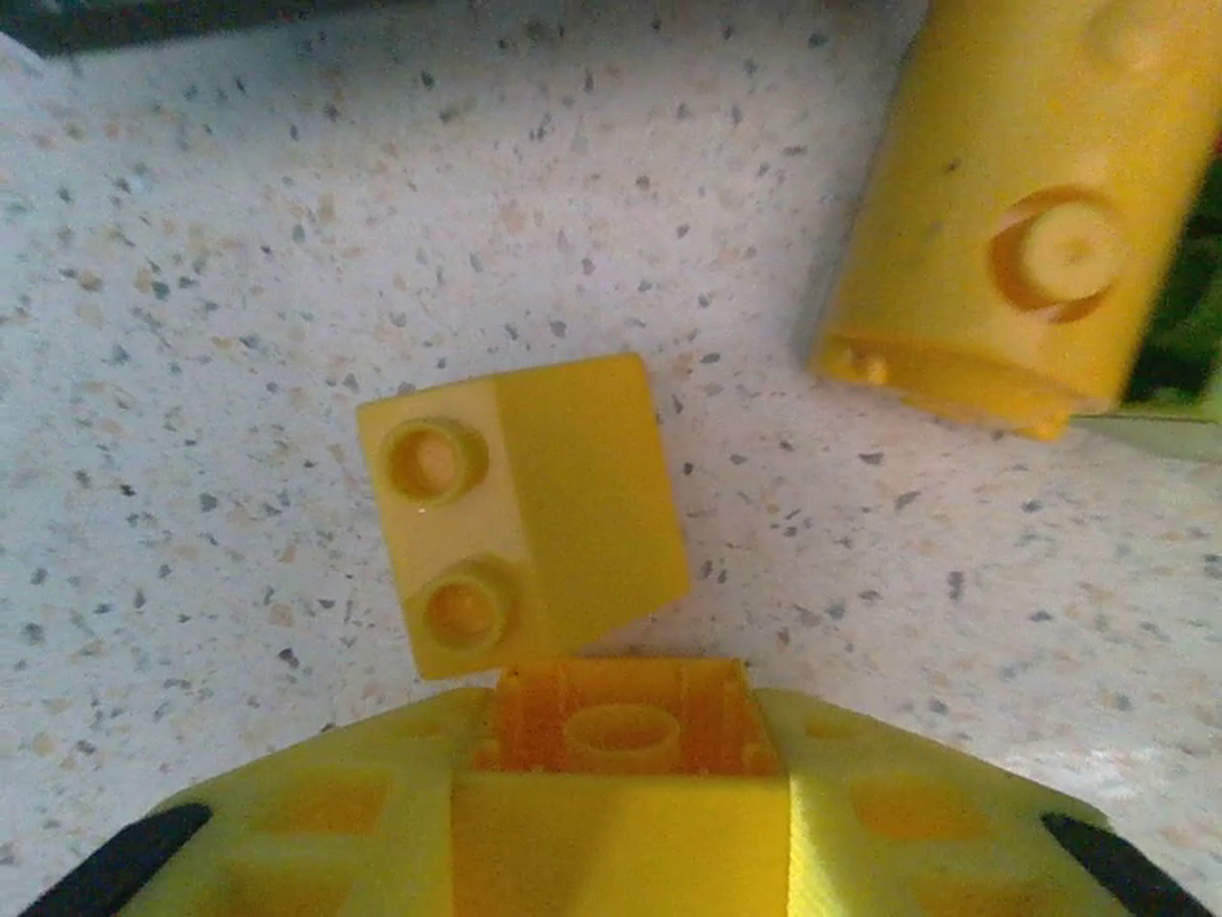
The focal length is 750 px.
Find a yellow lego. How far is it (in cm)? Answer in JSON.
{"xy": [524, 488], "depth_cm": 7.9}
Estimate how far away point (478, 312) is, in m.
0.107
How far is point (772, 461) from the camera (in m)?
0.106
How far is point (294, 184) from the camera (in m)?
0.107
